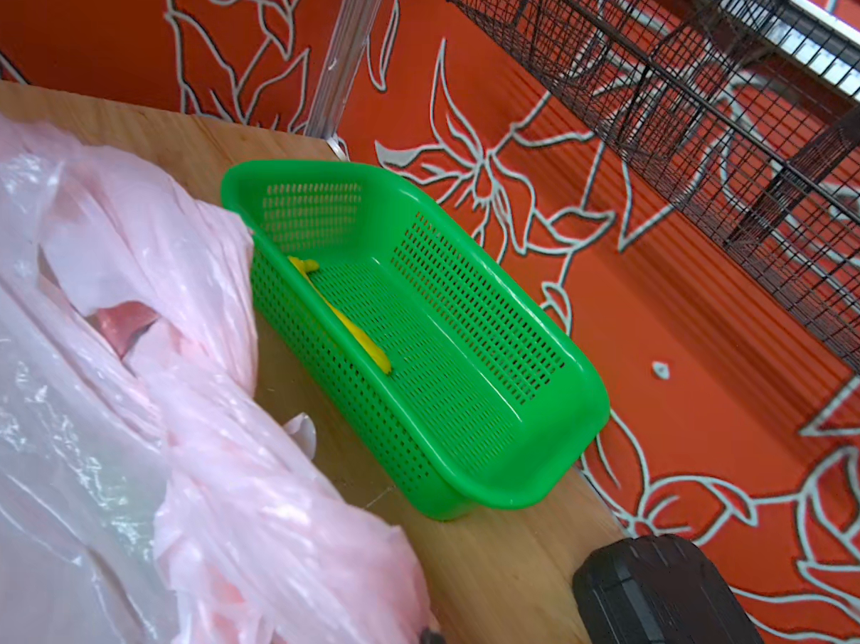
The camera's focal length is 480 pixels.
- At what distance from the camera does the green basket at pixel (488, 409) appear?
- It's roughly 53.0 cm from the lens.
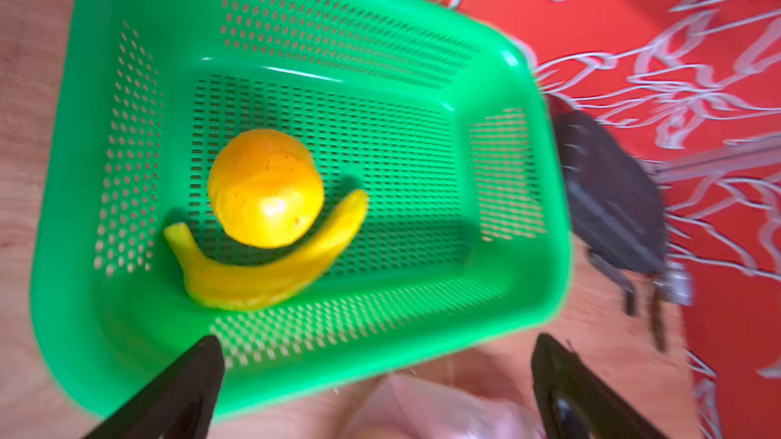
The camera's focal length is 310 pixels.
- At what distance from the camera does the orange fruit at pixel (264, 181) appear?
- It's roughly 19.4 cm from the lens.
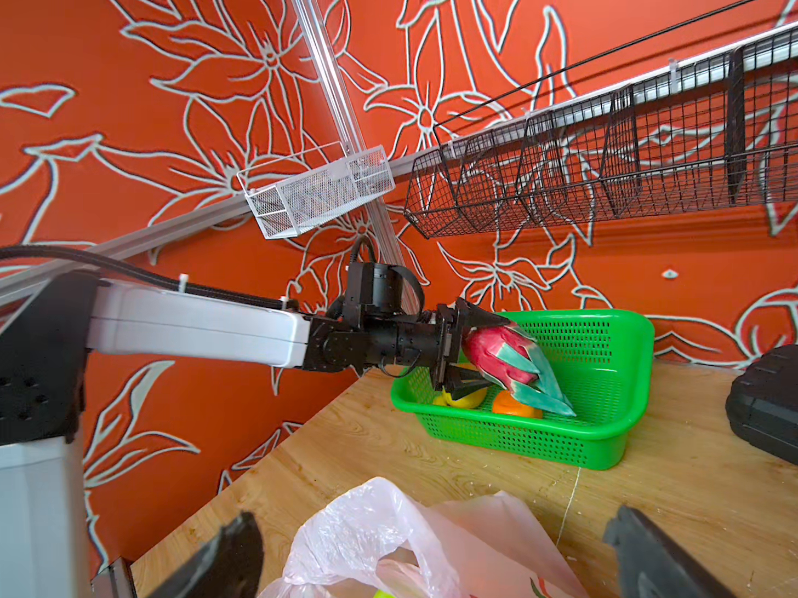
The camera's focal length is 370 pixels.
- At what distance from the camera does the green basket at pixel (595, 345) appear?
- It's roughly 62.2 cm from the lens.
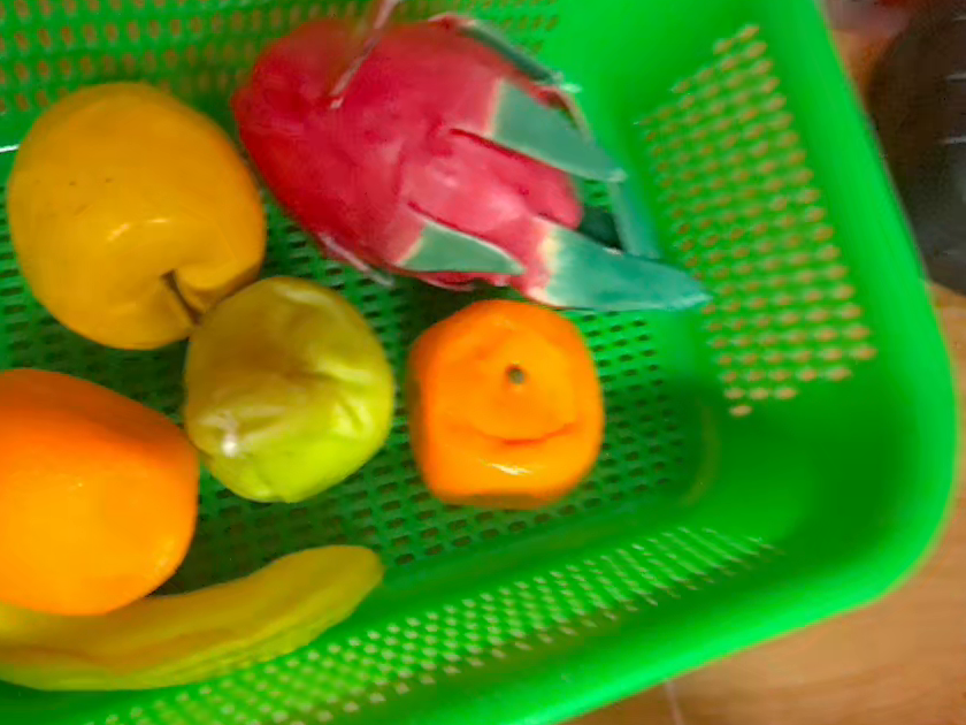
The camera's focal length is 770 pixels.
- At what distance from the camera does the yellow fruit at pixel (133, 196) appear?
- It's roughly 23.0 cm from the lens.
